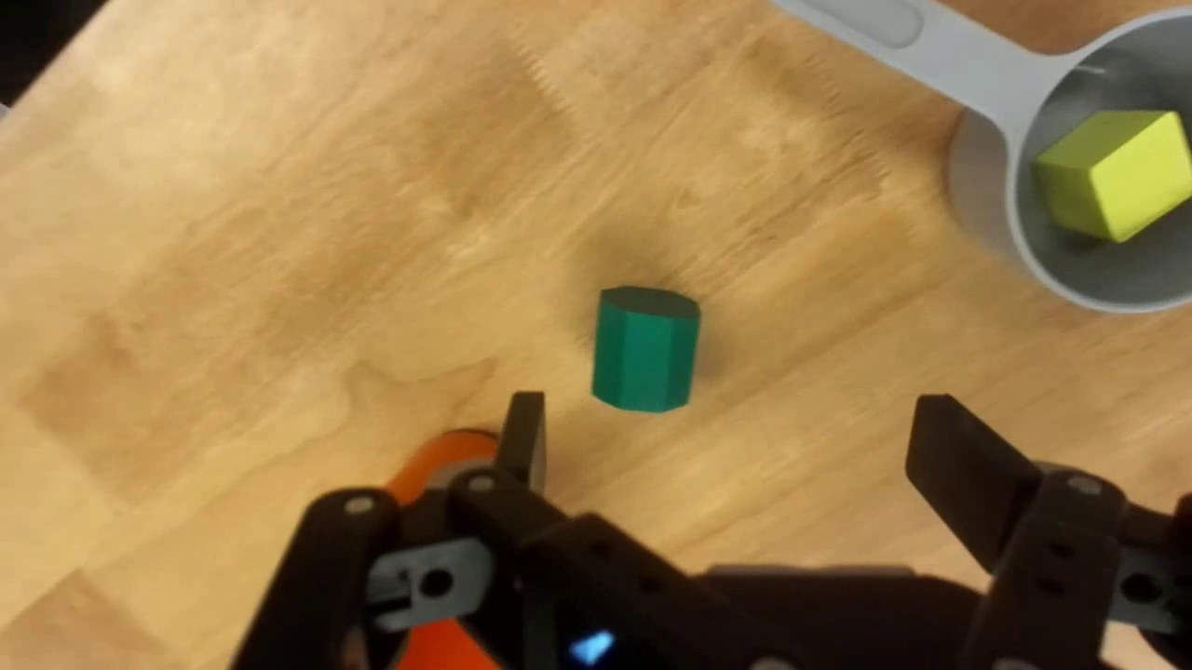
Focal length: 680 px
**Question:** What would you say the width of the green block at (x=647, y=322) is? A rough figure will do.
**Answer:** Around 4 cm, I'd say.

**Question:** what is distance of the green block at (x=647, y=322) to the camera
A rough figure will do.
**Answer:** Its depth is about 24 cm.

